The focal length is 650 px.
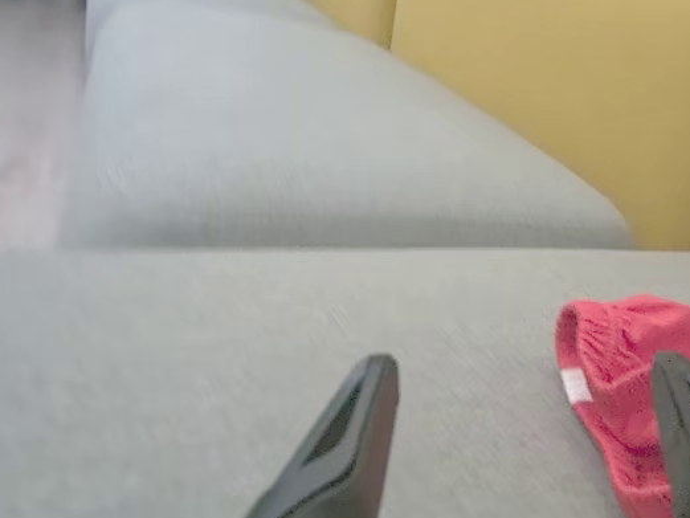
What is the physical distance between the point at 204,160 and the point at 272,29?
2.390ft

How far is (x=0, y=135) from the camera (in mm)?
1649

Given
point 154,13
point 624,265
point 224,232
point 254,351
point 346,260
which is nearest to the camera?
point 254,351

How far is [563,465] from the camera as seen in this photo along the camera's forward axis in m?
0.23

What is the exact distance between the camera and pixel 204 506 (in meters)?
0.20

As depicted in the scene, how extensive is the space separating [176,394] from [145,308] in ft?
0.23

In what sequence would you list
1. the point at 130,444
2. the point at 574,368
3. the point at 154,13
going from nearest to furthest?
the point at 130,444, the point at 574,368, the point at 154,13

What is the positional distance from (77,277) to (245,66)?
61.9 centimetres

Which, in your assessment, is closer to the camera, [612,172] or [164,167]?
[164,167]

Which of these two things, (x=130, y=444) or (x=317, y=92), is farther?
(x=317, y=92)

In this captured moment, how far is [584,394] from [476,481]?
0.06m

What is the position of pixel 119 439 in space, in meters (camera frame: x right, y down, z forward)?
(-0.071, 0.059, 0.230)

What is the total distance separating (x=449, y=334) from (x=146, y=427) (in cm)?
13.9

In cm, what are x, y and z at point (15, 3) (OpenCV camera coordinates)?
(-132.4, -104.8, 317.5)

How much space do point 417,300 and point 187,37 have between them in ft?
2.68

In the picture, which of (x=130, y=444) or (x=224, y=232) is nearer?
(x=130, y=444)

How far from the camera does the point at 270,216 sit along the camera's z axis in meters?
0.57

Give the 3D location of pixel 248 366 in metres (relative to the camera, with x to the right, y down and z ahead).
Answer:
(-0.037, 0.043, 0.274)

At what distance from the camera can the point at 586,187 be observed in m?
0.75

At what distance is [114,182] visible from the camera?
58.6cm

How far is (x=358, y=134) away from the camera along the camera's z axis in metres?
0.71

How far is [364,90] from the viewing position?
91.7 cm

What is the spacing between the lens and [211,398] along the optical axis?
0.25 meters
